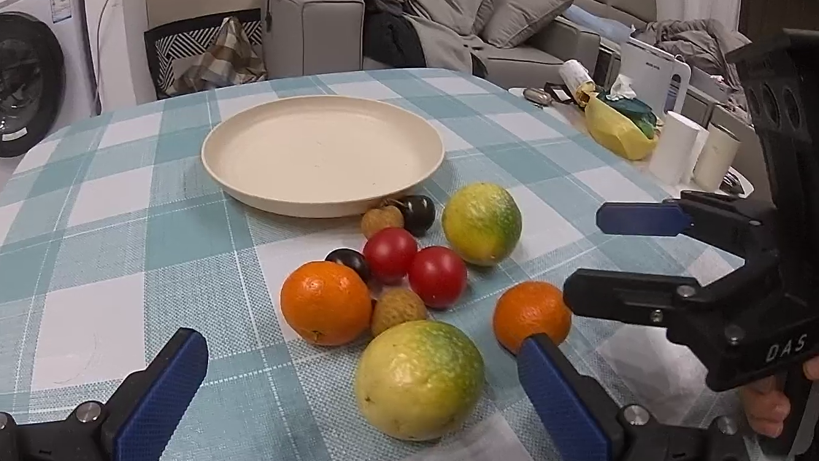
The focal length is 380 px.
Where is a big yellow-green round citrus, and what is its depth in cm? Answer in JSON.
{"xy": [419, 379], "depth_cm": 14.6}
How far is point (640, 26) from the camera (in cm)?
256.8
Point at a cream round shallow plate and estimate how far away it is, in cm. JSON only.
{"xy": [322, 155], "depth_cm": 39.6}
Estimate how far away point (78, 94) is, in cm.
132.4
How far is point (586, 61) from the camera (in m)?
1.655
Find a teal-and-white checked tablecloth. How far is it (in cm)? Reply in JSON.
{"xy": [83, 232], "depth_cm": 28.6}
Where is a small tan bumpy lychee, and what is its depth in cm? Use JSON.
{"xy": [397, 309], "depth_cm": 20.7}
